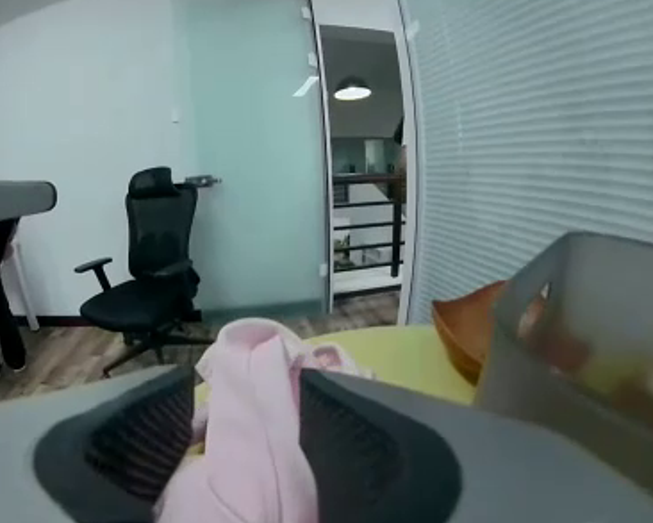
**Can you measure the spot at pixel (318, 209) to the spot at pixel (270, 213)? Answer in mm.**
338 millimetres

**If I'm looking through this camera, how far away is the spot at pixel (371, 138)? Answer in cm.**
230.5 centimetres

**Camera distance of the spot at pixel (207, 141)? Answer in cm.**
151.1 centimetres

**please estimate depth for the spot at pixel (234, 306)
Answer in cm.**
189.7 centimetres

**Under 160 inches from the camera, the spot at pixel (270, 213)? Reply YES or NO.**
YES

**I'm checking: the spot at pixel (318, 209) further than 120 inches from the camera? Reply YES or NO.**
NO

